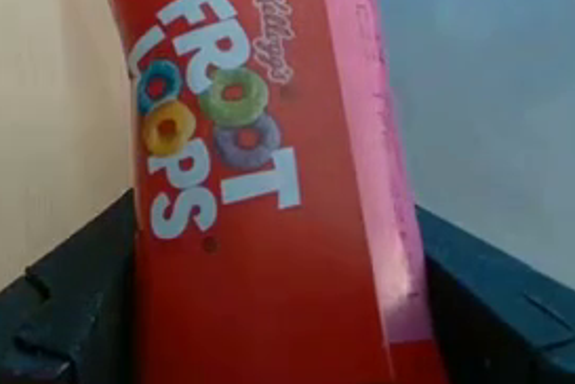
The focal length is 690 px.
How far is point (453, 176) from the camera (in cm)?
146.3
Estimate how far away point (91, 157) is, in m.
0.224
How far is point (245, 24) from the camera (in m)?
0.077
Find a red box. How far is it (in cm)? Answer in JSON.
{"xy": [262, 245], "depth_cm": 6.9}
